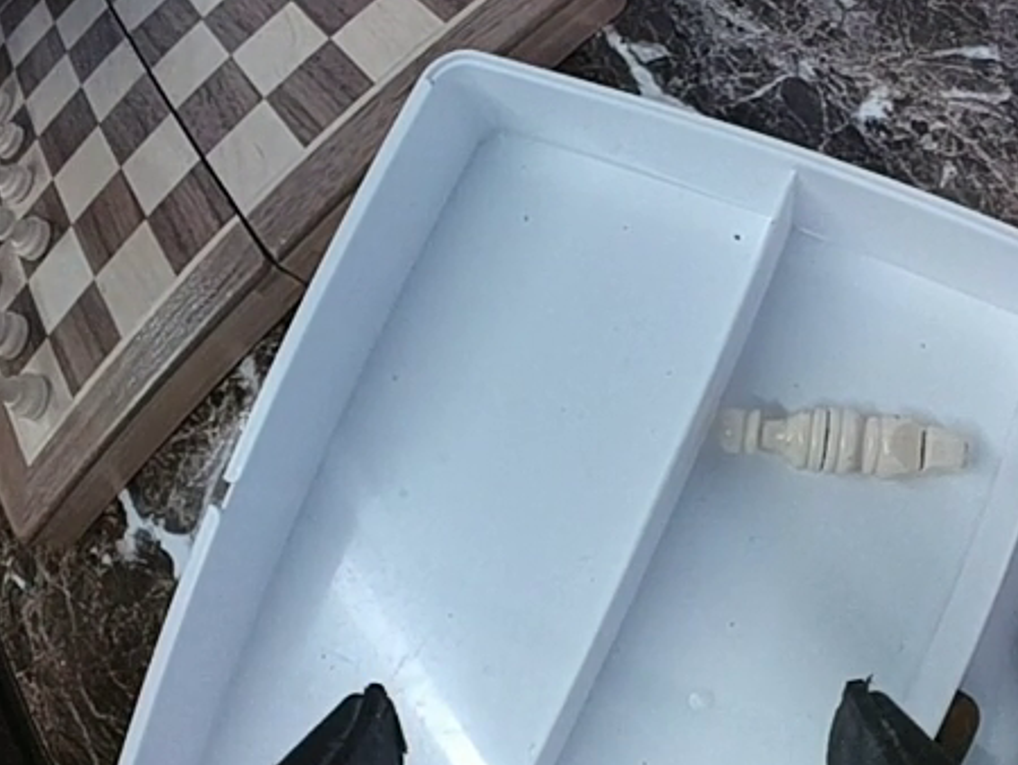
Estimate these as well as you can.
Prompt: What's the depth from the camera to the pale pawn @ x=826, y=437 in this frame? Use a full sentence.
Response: The estimated depth of the pale pawn @ x=826, y=437 from the camera is 19.0cm.

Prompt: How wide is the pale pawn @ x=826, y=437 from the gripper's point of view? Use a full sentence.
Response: The pale pawn @ x=826, y=437 measures 1.6cm across.

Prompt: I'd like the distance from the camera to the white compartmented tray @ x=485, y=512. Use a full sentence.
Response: The distance from the camera to the white compartmented tray @ x=485, y=512 is 20.9cm.

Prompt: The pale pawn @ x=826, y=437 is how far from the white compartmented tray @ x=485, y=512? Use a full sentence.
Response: The 3D distance between the white compartmented tray @ x=485, y=512 and the pale pawn @ x=826, y=437 comes to 9.4cm.

